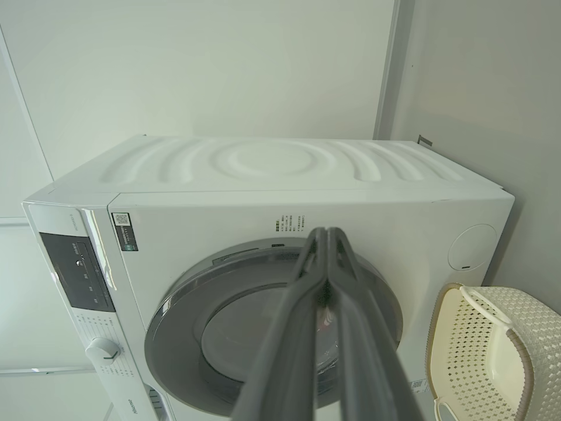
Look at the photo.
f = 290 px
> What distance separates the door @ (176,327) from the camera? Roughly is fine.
19 inches
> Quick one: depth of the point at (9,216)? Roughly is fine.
41 inches
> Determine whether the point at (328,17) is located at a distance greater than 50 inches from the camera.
no
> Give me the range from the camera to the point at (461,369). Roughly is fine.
21 inches
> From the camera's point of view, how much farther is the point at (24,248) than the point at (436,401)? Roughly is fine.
20 inches
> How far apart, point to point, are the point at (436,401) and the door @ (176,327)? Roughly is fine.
21 inches
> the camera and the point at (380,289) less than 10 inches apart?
no
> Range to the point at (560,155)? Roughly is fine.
17 inches
